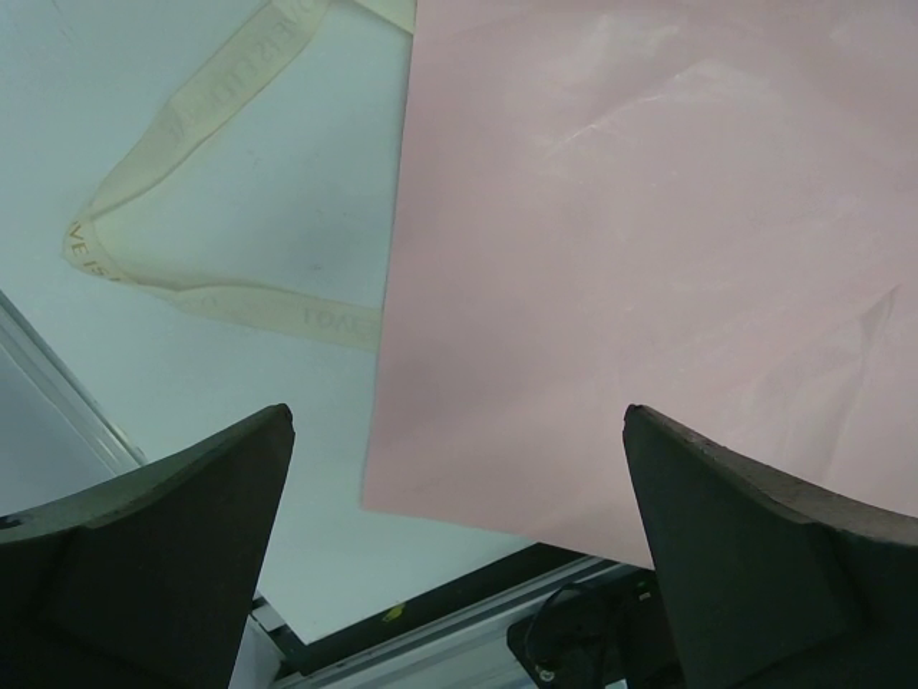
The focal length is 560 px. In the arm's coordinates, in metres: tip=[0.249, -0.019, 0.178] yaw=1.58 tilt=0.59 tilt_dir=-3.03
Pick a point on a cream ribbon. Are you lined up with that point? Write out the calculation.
Cream ribbon: pixel (256, 53)
Spot straight below the gripper: (482, 296)
Offset right in the picture ≈ -0.111 m
Offset up in the picture ≈ 0.121 m
Picture right, in the arm's axes = (cos(yaw), sin(yaw)) = (cos(1.58), sin(1.58)) = (-0.009, 1.000)
Picture up, in the arm's axes = (-sin(yaw), cos(yaw)) = (-1.000, -0.009)
Move = offset right × picture right + offset up × picture up = -0.111 × (-0.009, 1.000) + 0.121 × (-1.000, -0.009) = (-0.120, -0.112) m
Goal = tip + move = (0.249, -0.019) + (-0.120, -0.112) = (0.129, -0.131) m
Length of the move = √((-0.120)² + (-0.112)²) = 0.164 m
Lined up (within 0.02 m)? 0.164 ≥ 0.02, so no
